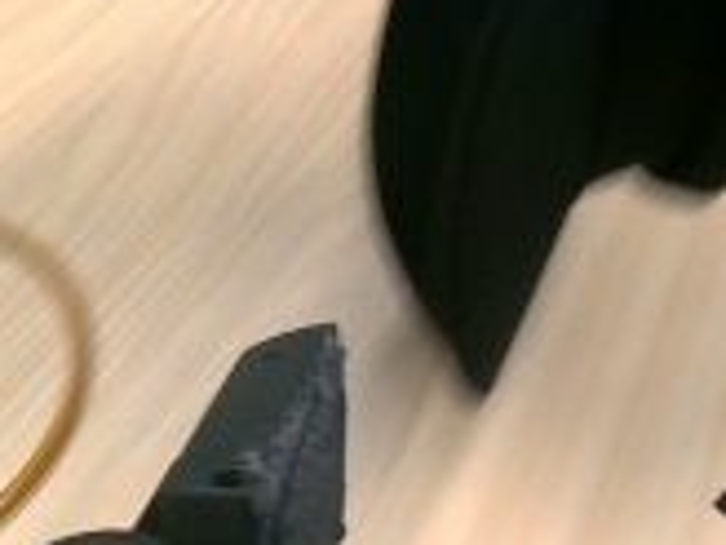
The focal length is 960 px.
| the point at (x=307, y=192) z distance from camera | 15.0 in |
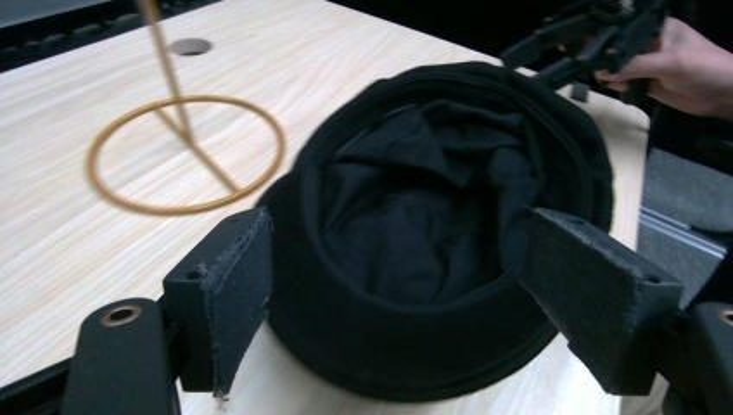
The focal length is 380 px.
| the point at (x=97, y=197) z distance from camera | 11.3 in |
